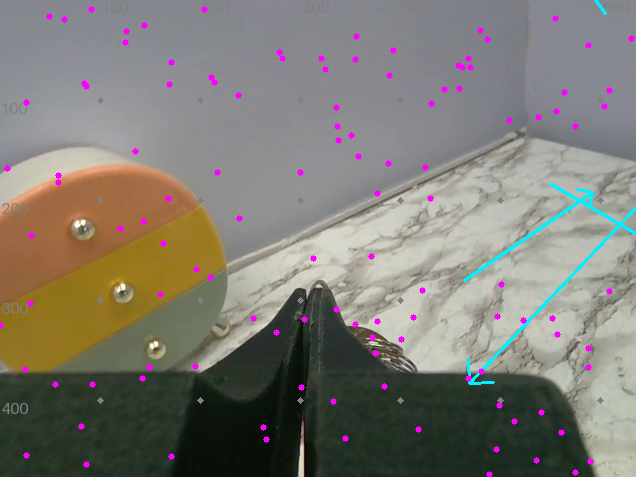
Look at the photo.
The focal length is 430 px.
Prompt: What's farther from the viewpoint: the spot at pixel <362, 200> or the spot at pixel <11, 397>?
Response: The spot at pixel <362, 200> is the more distant one.

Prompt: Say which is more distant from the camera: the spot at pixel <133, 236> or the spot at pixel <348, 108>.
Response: The spot at pixel <348, 108> is the more distant one.

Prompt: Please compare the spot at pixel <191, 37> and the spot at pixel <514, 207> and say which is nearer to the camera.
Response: The spot at pixel <191, 37>, by the look of it.

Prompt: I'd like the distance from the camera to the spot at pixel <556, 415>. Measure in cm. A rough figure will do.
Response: Approximately 3cm.

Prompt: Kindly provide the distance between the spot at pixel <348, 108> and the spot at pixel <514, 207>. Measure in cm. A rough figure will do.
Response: That's roughly 30cm.

